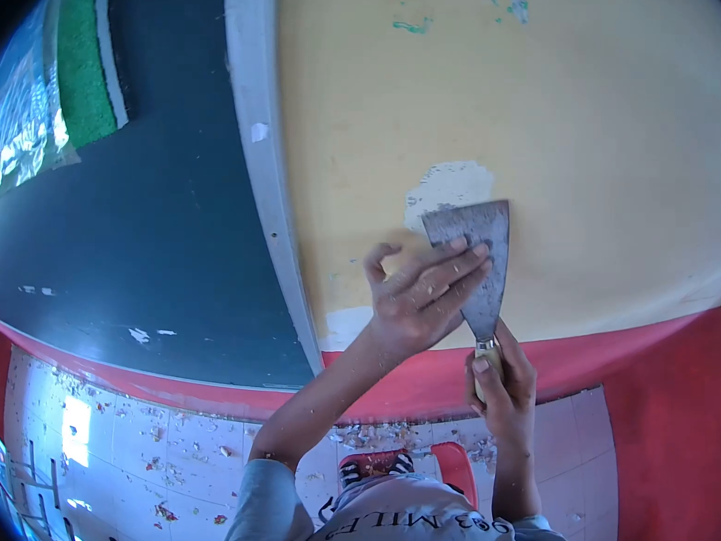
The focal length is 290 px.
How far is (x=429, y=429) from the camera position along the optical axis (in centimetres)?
154.0

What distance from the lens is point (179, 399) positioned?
1.405 m

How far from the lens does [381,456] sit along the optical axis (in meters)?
1.140

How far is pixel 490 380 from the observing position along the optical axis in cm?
22.1

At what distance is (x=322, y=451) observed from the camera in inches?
56.07

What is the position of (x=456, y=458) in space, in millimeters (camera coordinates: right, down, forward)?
(365, 730, 896)

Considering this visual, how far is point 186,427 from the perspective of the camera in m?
1.404

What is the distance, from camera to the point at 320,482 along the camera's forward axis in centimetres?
133.6

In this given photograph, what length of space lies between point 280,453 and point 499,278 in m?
0.321

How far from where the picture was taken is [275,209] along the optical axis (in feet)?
0.643

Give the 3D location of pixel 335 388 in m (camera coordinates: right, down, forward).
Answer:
(-0.028, 0.126, 0.290)

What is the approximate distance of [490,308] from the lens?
23.2 centimetres

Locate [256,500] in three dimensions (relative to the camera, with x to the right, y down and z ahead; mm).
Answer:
(-115, 239, 215)
